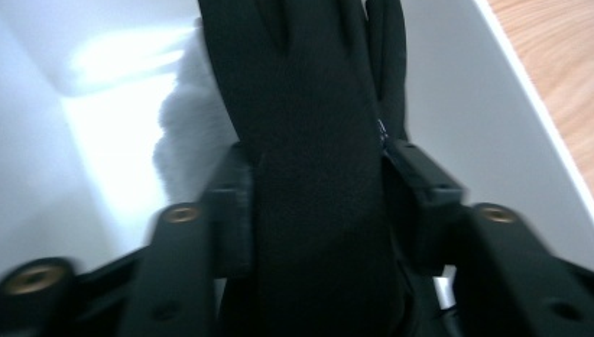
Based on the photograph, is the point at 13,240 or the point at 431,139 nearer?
the point at 13,240

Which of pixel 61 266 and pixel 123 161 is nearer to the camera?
pixel 61 266

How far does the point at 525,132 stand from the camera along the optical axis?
25.3 cm

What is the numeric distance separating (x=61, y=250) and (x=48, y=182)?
1.47 inches

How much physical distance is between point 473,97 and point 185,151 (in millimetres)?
222

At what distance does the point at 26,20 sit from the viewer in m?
0.17

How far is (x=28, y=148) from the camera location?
17.0 cm

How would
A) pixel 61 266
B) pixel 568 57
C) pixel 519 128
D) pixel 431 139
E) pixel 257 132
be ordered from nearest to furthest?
pixel 61 266, pixel 257 132, pixel 431 139, pixel 519 128, pixel 568 57

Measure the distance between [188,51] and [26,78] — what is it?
0.09 meters

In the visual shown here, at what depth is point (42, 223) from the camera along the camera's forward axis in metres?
0.16

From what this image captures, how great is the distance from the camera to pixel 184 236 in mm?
68

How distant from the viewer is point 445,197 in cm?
7.8

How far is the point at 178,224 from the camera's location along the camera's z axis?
0.07 m

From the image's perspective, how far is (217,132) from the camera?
197 millimetres

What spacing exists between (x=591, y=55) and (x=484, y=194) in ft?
0.65

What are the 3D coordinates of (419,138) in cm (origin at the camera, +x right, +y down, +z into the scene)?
(9.1, -2.2, 23.0)

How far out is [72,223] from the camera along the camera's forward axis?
167 millimetres

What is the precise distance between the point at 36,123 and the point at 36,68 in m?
0.03

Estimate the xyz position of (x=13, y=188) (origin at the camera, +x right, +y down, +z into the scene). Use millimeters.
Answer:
(-148, 11, 165)

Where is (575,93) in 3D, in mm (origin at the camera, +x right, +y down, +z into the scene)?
(249, -67, 275)

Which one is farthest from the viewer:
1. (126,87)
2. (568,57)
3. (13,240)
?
(568,57)

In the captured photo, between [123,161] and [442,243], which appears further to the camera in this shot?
[123,161]

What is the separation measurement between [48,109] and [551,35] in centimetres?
40.2
